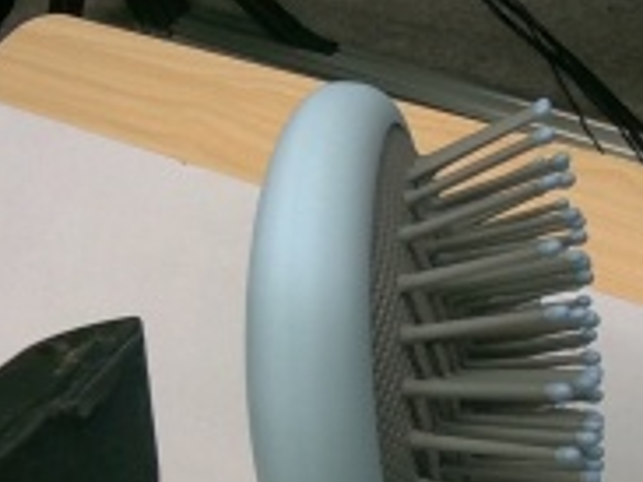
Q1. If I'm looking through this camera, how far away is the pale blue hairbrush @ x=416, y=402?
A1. 80 mm.

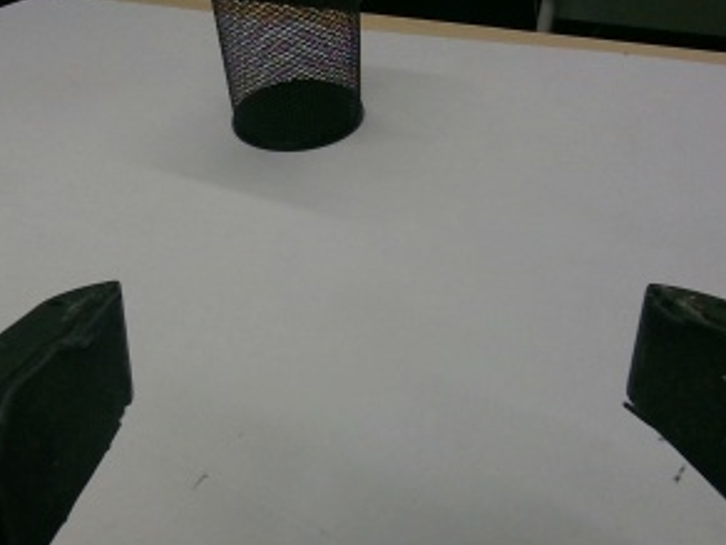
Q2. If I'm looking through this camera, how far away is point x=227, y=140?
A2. 323 mm.

